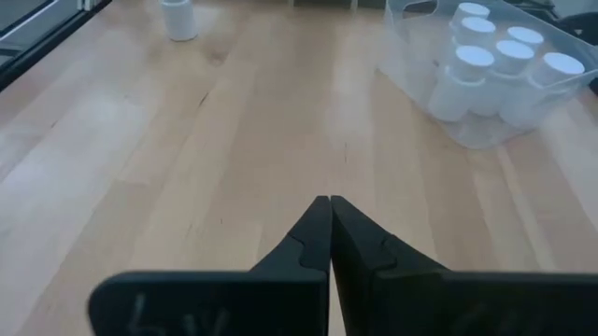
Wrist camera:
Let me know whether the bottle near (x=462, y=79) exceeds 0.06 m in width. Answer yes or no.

No

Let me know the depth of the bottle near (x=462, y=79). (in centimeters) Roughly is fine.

Looks like 30 cm.

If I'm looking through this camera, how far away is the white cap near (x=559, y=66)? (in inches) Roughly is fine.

Its depth is about 11 in.

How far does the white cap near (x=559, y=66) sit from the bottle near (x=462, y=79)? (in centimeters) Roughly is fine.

My estimate is 9 cm.

